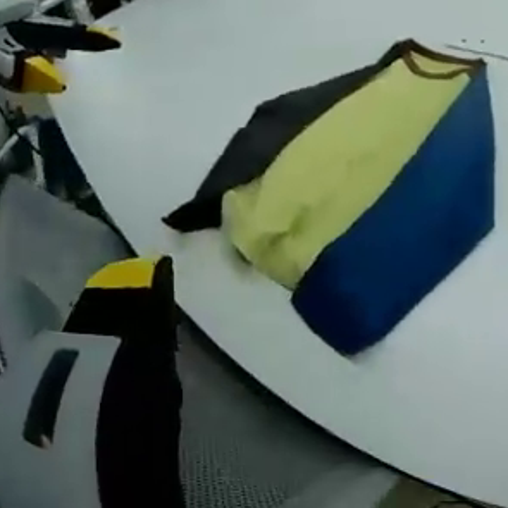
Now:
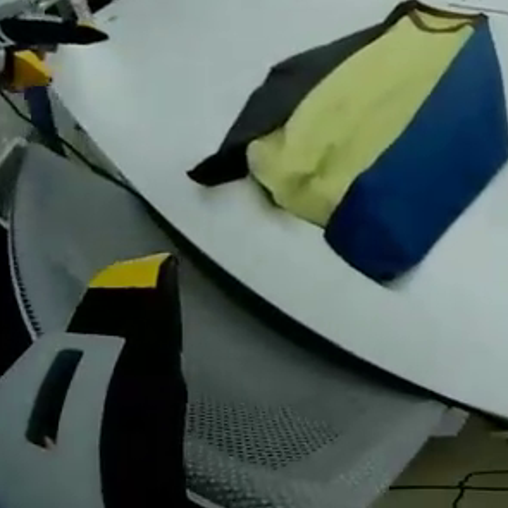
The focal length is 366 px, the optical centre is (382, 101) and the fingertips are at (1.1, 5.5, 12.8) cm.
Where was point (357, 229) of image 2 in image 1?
[326, 298]
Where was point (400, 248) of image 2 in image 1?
[368, 320]
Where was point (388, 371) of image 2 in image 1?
[349, 443]
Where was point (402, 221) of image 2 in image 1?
[373, 290]
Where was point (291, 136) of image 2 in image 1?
[267, 192]
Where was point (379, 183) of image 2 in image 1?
[353, 250]
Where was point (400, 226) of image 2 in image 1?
[371, 296]
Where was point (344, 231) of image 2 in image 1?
[312, 299]
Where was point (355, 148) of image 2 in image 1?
[332, 209]
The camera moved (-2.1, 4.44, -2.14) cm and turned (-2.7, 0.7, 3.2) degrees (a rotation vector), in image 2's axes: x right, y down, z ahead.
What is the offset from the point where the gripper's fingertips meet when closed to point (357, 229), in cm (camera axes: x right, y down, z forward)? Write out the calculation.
Match in image 1: (326, 298)
Lens distortion: too large to triangulate
Depth by eye ≈ 29.0 cm
Right of the camera ≈ -2.1 cm
Down from the camera ≈ 10.7 cm
From the fingertips = (right, down, depth) - fingertips = (-2.1, 10.7, 29.0) - (1.1, 5.5, 12.8) = (-3.2, 5.2, 16.2) cm
Between the fingers? no
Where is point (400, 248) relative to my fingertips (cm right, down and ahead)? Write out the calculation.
Match in image 1: (368, 320)
Lens distortion: too large to triangulate
Depth by eye ≈ 27.5 cm
Right of the camera ≈ 1.4 cm
Down from the camera ≈ 11.8 cm
From the fingertips = (right, down, depth) - fingertips = (1.4, 11.8, 27.5) - (1.1, 5.5, 12.8) = (0.3, 6.3, 14.7) cm
Between the fingers? no
